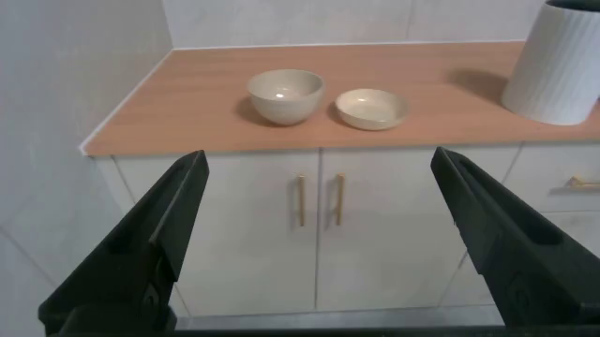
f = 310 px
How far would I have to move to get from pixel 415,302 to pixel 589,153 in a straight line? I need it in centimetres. 57.8 cm.
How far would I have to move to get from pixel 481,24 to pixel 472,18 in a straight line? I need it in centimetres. 3.8 cm.
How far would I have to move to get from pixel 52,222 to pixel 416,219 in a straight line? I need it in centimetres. 67.5 cm.
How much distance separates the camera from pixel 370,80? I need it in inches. 29.0 in.
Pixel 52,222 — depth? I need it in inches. 18.2 in.
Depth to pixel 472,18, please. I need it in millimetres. 921 mm.
